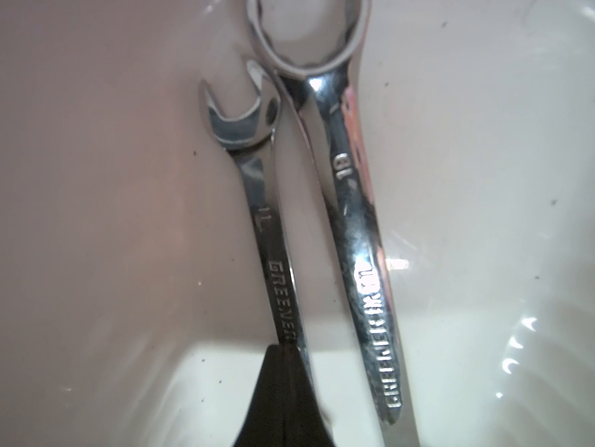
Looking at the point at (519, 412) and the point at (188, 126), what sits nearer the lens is the point at (188, 126).
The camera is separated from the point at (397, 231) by 86 millimeters.
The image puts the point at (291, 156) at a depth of 76 millimeters.
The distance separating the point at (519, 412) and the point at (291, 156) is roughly 133 millimeters.
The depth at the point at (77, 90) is 65 millimeters.
